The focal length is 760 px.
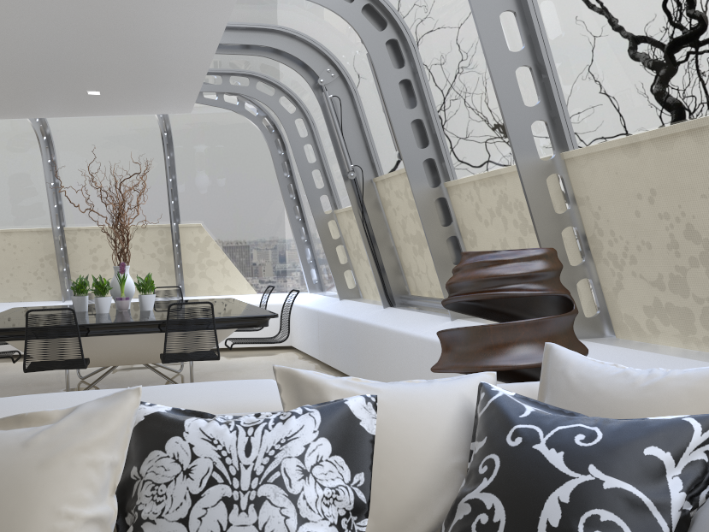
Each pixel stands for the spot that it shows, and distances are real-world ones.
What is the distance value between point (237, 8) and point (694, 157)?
411cm

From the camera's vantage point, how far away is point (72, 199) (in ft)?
32.8

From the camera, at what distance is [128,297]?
7.21 metres

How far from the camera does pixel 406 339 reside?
19.0 feet

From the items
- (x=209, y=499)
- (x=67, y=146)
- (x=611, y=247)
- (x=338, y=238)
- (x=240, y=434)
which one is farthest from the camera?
(x=67, y=146)

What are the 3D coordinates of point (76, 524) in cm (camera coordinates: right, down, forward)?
(-52, 48, 138)

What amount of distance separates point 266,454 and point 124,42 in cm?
496

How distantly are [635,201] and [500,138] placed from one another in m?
1.27

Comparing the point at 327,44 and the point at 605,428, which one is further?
the point at 327,44

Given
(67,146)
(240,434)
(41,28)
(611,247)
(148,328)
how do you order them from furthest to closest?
(67,146), (148,328), (41,28), (611,247), (240,434)

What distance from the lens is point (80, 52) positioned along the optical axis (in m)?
5.96

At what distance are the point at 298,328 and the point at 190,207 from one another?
7.45 feet

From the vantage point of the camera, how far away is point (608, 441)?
4.86ft

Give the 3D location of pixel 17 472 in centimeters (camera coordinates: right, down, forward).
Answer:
(-63, 39, 139)

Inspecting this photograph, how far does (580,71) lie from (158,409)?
2.95 metres

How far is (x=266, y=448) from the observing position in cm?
153

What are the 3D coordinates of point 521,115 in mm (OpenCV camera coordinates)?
(878, -791, 4054)

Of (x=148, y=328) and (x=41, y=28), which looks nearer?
(x=41, y=28)

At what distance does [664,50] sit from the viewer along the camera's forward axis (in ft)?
10.7

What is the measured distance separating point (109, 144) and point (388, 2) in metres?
5.62

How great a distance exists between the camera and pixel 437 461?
1.70 m

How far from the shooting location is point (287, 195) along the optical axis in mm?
9965

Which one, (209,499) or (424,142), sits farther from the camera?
(424,142)
